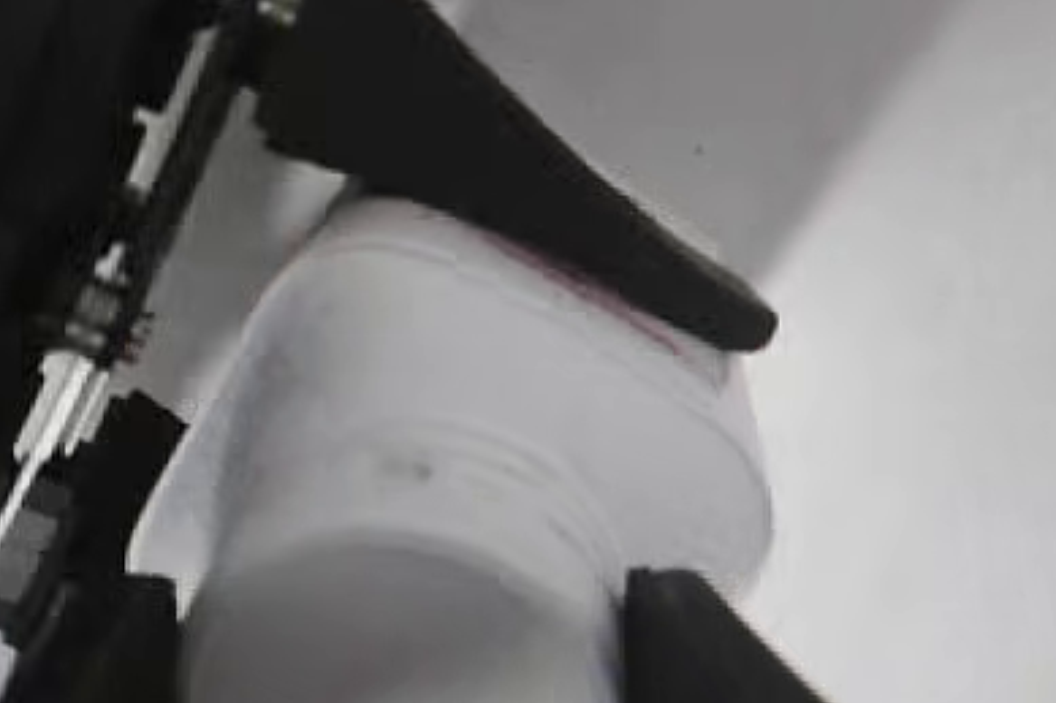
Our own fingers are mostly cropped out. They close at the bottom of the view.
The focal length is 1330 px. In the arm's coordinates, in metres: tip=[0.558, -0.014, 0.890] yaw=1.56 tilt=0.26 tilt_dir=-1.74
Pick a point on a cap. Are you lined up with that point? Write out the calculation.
Cap: pixel (400, 698)
Where the gripper would land: (406, 672)
Offset right in the image ≈ 0.002 m
Offset up in the image ≈ 0.005 m
Image right, in the arm's axes = (cos(yaw), sin(yaw)) = (cos(1.56), sin(1.56)) = (0.011, 1.000)
Image up, in the arm's axes = (-sin(yaw), cos(yaw)) = (-1.000, 0.011)
Move = offset right × image right + offset up × image up = 0.002 × (0.011, 1.000) + 0.005 × (-1.000, 0.011) = (-0.005, 0.002) m
New position = tip + move = (0.558, -0.014) + (-0.005, 0.002) = (0.553, -0.012) m
Length of the move = √((-0.005)² + 0.002²) = 0.005 m
Lined up (within 0.02 m)? 0.005 < 0.02, so yes
